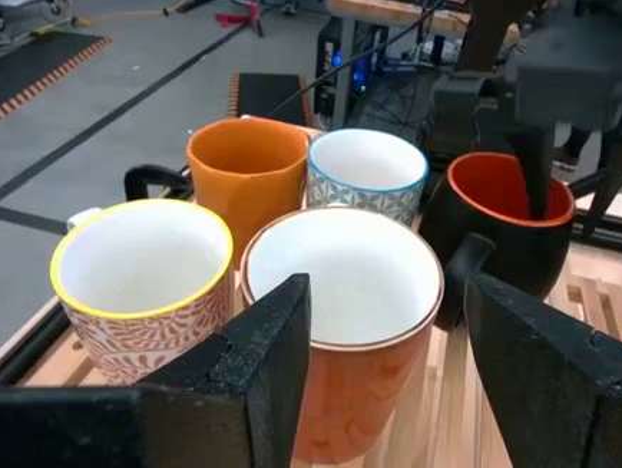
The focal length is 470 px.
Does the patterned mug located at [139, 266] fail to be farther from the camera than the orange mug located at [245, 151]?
Yes.
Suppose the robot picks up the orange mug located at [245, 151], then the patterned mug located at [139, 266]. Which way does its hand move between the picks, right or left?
Left.
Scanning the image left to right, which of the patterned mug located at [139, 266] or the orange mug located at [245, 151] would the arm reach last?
The orange mug.
